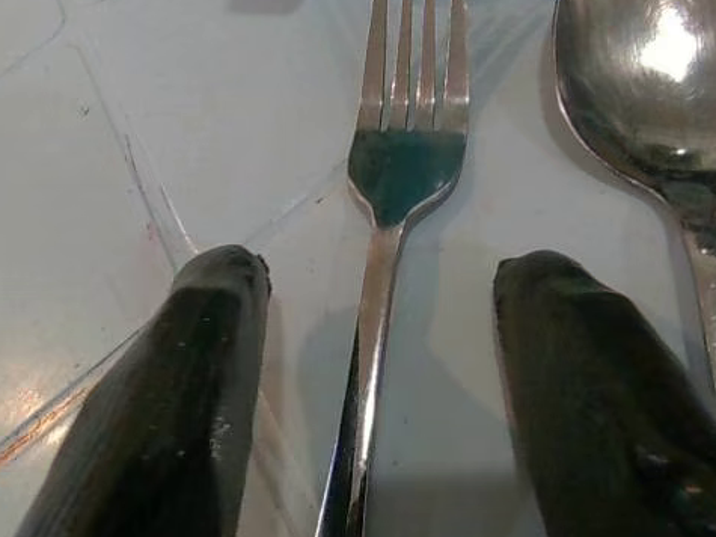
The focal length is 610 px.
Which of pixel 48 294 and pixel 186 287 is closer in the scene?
pixel 186 287

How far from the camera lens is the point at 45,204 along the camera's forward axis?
134mm

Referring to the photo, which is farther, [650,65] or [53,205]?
[53,205]

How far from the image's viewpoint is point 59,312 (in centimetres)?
12.0

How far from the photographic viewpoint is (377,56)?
5.10 inches

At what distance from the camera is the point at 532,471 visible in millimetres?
88

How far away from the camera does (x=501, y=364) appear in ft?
0.320

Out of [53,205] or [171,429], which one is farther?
[53,205]

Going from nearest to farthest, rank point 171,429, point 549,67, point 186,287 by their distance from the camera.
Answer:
point 171,429 < point 186,287 < point 549,67

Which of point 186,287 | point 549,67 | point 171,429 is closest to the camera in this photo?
point 171,429

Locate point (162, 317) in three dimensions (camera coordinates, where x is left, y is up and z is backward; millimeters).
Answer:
(27, -7, -83)

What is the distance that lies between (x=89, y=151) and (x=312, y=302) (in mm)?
72

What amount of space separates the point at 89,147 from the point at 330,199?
64 mm

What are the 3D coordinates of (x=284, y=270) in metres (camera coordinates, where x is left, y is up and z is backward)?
(0.014, 0.000, -0.113)

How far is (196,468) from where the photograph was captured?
2.66 inches

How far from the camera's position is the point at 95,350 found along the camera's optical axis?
0.376 feet

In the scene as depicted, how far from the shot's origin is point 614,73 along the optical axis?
108 mm

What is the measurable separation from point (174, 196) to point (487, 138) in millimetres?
66

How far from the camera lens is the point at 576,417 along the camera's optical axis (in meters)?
0.079

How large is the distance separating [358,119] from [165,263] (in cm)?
4.9

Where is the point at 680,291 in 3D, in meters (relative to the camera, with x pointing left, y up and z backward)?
(-0.049, -0.003, -0.097)

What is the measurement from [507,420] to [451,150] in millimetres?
51

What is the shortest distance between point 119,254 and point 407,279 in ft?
0.199
